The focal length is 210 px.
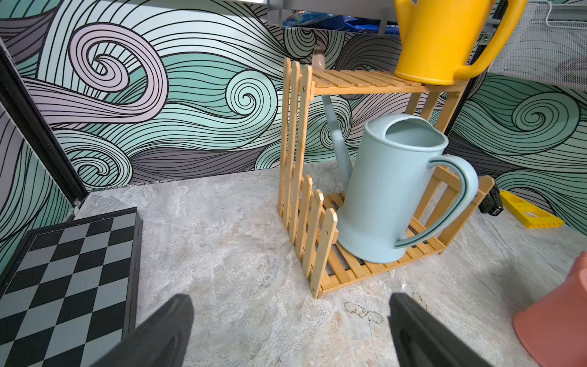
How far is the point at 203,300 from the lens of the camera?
0.318m

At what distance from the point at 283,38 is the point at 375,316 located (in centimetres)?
57.7

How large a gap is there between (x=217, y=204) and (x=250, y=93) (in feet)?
0.931

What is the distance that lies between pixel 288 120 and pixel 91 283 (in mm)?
373

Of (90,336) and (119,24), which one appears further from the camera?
(119,24)

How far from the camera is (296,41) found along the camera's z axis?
0.514 metres

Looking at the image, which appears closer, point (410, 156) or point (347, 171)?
point (410, 156)

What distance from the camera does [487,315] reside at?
0.332m

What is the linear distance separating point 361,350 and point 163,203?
1.538 ft

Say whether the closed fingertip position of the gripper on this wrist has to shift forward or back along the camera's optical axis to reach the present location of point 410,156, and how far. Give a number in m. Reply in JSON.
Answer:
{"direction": "forward", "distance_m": 0.175}

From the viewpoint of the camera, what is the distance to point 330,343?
28.7 centimetres

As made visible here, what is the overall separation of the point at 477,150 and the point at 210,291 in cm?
94.2

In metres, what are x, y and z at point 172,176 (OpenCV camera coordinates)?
(-0.329, -0.028, 0.578)

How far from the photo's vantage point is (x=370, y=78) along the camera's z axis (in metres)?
0.318

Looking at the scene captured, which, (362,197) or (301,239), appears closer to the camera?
(362,197)

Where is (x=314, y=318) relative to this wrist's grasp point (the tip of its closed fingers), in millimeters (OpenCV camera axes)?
(37, 136, 215)

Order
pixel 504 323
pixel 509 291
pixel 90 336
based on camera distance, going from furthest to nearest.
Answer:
pixel 509 291, pixel 504 323, pixel 90 336

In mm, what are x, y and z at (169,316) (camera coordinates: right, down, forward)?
(-46, 46, 79)

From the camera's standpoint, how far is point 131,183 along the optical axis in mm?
550

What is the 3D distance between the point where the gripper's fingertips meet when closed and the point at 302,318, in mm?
253

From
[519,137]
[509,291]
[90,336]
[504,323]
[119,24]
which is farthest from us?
[519,137]

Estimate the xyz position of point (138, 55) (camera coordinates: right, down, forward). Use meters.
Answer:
(-0.317, -0.257, 0.429)

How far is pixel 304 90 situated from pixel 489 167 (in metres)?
0.808

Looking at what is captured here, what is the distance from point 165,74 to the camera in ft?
1.517

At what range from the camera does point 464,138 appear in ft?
2.538

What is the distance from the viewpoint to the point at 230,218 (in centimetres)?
45.2

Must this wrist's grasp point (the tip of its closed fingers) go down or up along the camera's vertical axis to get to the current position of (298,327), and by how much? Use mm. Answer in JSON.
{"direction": "down", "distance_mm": 141}
